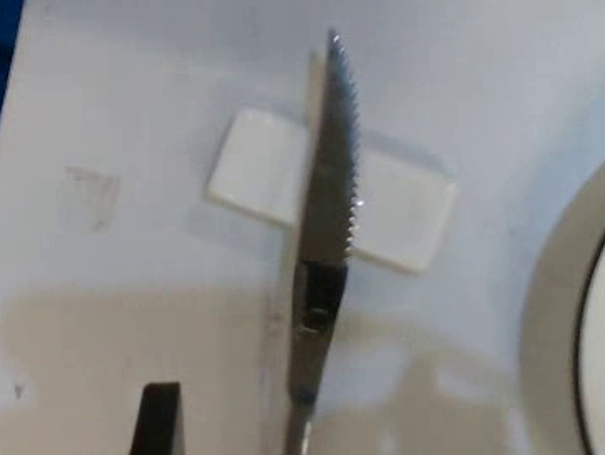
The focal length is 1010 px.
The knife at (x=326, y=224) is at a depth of 32 cm.
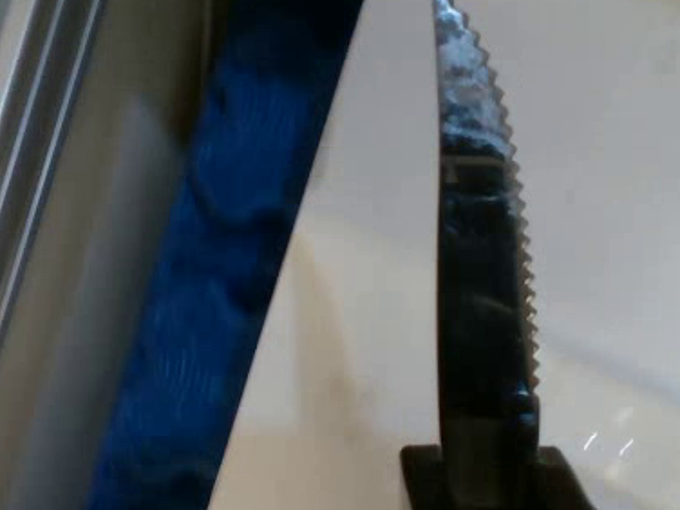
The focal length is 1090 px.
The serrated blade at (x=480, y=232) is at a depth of 17 cm.
